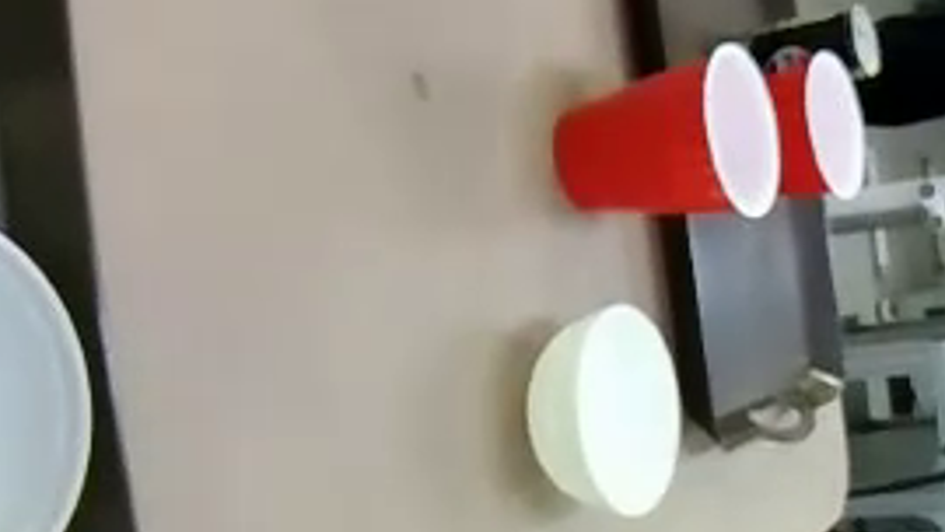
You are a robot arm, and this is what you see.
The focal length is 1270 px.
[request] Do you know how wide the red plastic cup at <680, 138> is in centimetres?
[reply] 8.2 centimeters
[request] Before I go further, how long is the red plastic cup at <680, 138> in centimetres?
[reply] 13.0 centimeters
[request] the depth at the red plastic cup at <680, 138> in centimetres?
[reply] 69.9 centimeters
